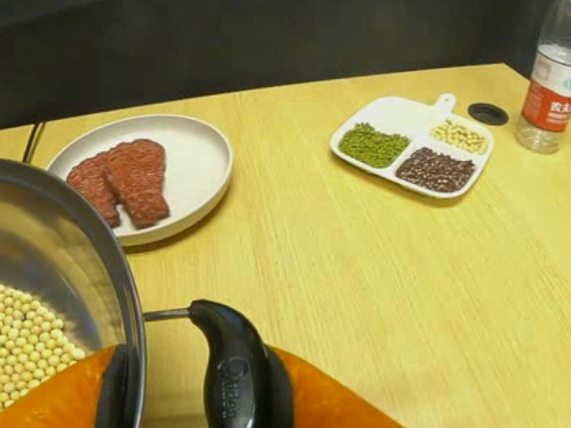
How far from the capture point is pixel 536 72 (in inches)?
15.42

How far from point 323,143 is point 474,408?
325 mm

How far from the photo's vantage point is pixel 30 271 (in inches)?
7.56

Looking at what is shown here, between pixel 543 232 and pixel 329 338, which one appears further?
pixel 543 232

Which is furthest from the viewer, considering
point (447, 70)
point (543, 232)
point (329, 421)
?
point (447, 70)

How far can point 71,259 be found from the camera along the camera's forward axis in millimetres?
176

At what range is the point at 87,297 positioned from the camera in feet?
0.577

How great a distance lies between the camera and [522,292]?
0.309m

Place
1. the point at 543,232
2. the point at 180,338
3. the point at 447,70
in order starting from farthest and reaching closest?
the point at 447,70, the point at 543,232, the point at 180,338

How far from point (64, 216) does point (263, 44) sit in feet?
1.443

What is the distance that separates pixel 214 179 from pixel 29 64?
0.317 meters

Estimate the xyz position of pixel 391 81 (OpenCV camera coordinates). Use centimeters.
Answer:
(15.3, -20.0, 56.9)

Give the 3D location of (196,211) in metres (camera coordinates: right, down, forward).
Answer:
(-0.070, -0.001, 0.345)

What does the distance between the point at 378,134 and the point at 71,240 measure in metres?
0.356

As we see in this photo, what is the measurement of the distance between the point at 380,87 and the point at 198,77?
0.800ft

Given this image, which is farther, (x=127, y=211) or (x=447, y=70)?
(x=447, y=70)

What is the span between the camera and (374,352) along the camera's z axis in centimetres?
28.0

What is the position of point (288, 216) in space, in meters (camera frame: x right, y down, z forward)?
(0.003, 0.002, 0.379)

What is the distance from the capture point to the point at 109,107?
0.533 meters

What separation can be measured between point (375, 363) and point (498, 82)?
0.501 meters

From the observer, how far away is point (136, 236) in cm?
32.5

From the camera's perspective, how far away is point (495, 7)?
55.2 centimetres

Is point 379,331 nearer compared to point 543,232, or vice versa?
point 379,331
